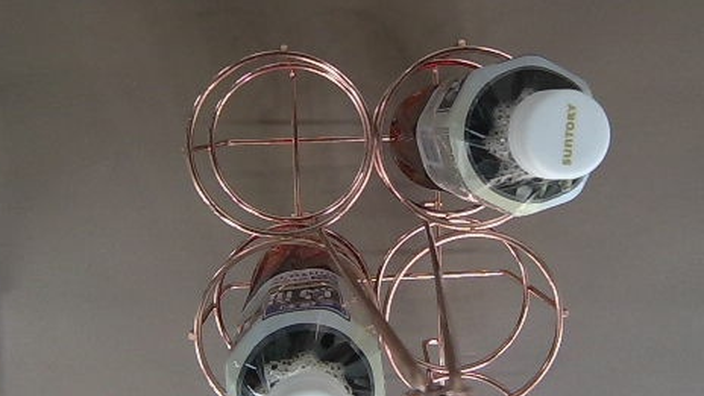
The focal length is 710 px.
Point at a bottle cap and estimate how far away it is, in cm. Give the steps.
Pixel: (559, 125)
Endpoints: (509, 135), (609, 135)
Apparent span = 609 - 509 = 100 px
Real span ~ 3.3 cm
Depth = focal length * real span / apparent span = 710 * 3.3 / 100 = 23.4 cm
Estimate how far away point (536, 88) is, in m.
0.260
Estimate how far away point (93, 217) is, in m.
0.459
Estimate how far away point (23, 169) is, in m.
0.455
